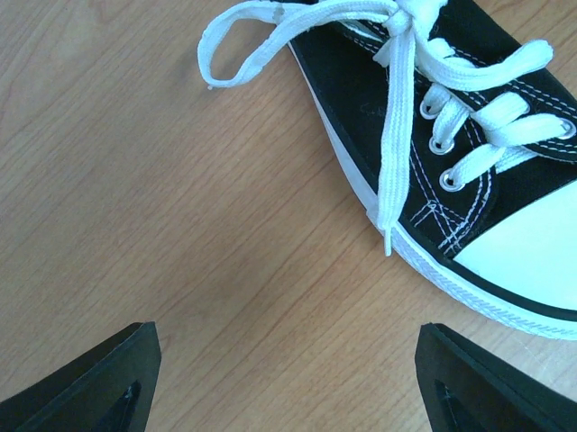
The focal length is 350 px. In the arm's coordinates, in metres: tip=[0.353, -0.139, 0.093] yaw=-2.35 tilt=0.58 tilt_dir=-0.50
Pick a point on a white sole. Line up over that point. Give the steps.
White sole: pixel (498, 310)
Spot straight below the gripper: (316, 306)
Gap right in the image ≈ 0.072 m
Gap up in the image ≈ 0.004 m
Image right, in the arm's axes = (cos(yaw), sin(yaw)) = (cos(-2.35), sin(-2.35)) = (-0.703, -0.711)
Image up, in the arm's axes = (-sin(yaw), cos(yaw)) = (0.711, -0.703)
Move = gap right * image right + gap up * image up = 0.072 * (-0.703, -0.711) + 0.004 * (0.711, -0.703) = (-0.048, -0.054) m
Target = tip + move = (0.353, -0.139) + (-0.048, -0.054) = (0.305, -0.193) m
Length of the move = sqrt((-0.048)^2 + (-0.054)^2) = 0.072 m
Already lined up (within 0.02 m)? 0.072 >= 0.02, so no
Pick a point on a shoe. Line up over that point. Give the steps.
Shoe: pixel (463, 180)
Spot straight below the gripper: (316, 306)
Gap right in the image ≈ 0.060 m
Gap up in the image ≈ 0.053 m
Image right, in the arm's axes = (cos(yaw), sin(yaw)) = (cos(-2.35), sin(-2.35)) = (-0.703, -0.711)
Image up, in the arm's axes = (-sin(yaw), cos(yaw)) = (0.711, -0.703)
Move = gap right * image right + gap up * image up = 0.060 * (-0.703, -0.711) + 0.053 * (0.711, -0.703) = (-0.004, -0.080) m
Target = tip + move = (0.353, -0.139) + (-0.004, -0.080) = (0.349, -0.219) m
Length of the move = sqrt((-0.004)^2 + (-0.080)^2) = 0.080 m
Already lined up (within 0.02 m)? 0.080 >= 0.02, so no
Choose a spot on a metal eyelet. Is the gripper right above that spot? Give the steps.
Metal eyelet: pixel (445, 182)
Spot straight below the gripper: (316, 306)
Gap right in the image ≈ 0.055 m
Gap up in the image ≈ 0.053 m
Image right, in the arm's axes = (cos(yaw), sin(yaw)) = (cos(-2.35), sin(-2.35)) = (-0.703, -0.711)
Image up, in the arm's axes = (-sin(yaw), cos(yaw)) = (0.711, -0.703)
Move = gap right * image right + gap up * image up = 0.055 * (-0.703, -0.711) + 0.053 * (0.711, -0.703) = (-0.001, -0.076) m
Target = tip + move = (0.353, -0.139) + (-0.001, -0.076) = (0.352, -0.215) m
Length of the move = sqrt((-0.001)^2 + (-0.076)^2) = 0.076 m
Lined up (within 0.02 m)? 0.076 >= 0.02, so no
